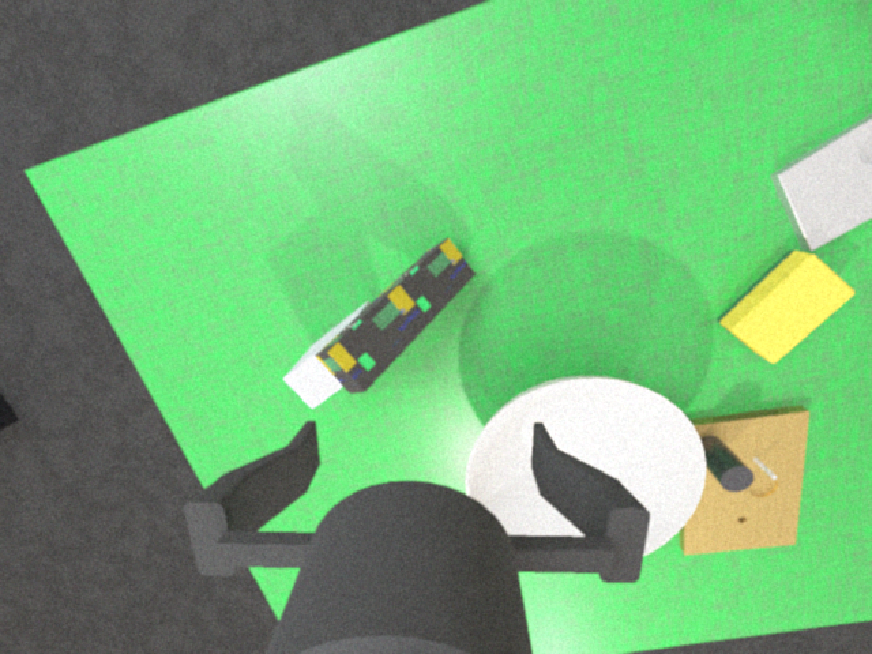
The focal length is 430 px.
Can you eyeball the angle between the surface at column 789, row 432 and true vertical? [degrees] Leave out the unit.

90

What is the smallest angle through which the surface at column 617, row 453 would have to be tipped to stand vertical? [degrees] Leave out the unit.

45

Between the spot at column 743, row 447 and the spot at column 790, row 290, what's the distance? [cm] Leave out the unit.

18.9

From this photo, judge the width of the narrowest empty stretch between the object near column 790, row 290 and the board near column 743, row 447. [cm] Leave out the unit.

7.5

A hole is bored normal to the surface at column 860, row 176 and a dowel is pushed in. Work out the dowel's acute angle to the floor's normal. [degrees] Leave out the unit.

0

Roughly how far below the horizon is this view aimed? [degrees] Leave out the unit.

70

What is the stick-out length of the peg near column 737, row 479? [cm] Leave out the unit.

5.4

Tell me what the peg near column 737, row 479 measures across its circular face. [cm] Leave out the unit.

3.2

